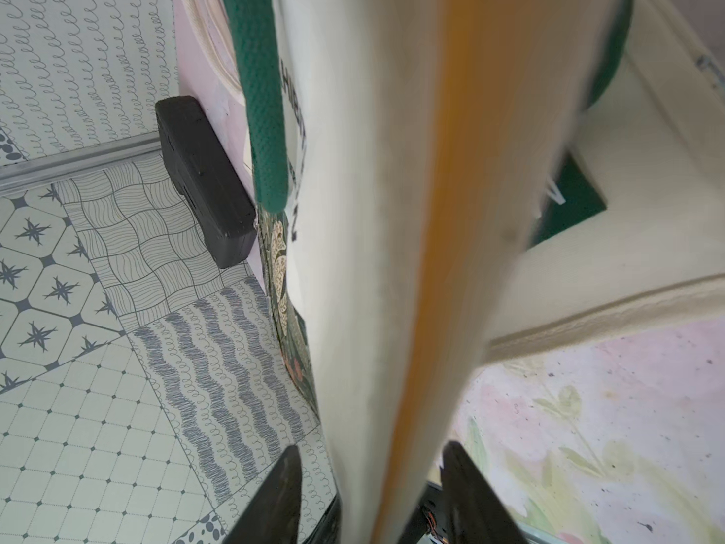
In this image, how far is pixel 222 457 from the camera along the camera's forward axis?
2.151 feet

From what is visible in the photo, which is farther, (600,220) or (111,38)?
(111,38)

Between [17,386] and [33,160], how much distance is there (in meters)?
0.377

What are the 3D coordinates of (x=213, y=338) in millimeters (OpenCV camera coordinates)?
(-312, 129, 700)

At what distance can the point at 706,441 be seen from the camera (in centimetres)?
15.9

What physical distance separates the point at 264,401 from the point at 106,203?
1.627 ft

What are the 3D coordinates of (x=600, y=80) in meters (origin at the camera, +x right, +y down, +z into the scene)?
(0.095, -0.071, 0.129)

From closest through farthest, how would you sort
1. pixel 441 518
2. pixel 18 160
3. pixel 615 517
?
1. pixel 615 517
2. pixel 441 518
3. pixel 18 160

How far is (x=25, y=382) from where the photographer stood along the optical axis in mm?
566

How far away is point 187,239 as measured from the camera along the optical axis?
0.727 m

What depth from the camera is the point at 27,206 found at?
0.627m

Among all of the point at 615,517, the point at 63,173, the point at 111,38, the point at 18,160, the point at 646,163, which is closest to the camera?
the point at 646,163

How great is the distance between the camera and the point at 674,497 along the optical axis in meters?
0.184

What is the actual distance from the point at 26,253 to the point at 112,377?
25.7 cm

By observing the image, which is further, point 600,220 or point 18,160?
point 18,160

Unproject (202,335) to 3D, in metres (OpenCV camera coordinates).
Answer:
(-0.331, 0.123, 0.694)

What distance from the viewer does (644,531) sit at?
208 mm

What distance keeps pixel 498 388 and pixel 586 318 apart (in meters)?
0.120

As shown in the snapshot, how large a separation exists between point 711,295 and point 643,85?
79 millimetres

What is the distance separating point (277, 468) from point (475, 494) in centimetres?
4.7

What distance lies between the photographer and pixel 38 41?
458 millimetres

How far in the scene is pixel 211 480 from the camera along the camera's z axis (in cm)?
64.0

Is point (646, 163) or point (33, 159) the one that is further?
point (33, 159)
